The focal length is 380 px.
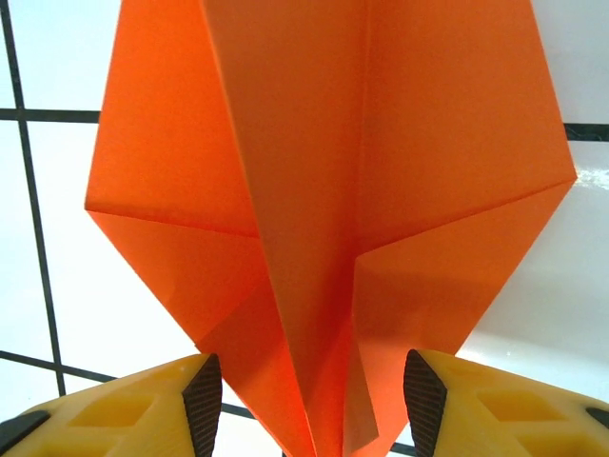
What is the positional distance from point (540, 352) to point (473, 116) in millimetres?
68

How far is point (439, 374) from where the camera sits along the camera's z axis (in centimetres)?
7.4

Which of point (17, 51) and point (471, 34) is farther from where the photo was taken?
point (17, 51)

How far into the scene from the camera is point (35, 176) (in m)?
0.133

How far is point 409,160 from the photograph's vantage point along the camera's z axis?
86 millimetres

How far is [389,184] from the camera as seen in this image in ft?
0.287

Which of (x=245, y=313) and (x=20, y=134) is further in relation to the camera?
(x=20, y=134)

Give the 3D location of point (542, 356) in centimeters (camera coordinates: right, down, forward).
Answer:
(6.6, 3.4, 10.2)

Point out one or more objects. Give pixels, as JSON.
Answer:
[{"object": "plane", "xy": [324, 190]}]

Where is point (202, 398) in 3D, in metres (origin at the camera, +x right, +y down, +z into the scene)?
(-0.022, 0.036, 0.080)

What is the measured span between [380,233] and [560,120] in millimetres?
45

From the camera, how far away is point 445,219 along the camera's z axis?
0.087 meters

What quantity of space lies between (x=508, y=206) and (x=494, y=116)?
20 mm

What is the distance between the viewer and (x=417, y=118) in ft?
0.278

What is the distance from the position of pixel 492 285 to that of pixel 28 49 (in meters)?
0.157

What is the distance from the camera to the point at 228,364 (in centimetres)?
10.4

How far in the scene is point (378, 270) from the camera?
0.296 feet

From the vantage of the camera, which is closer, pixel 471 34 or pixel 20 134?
pixel 471 34
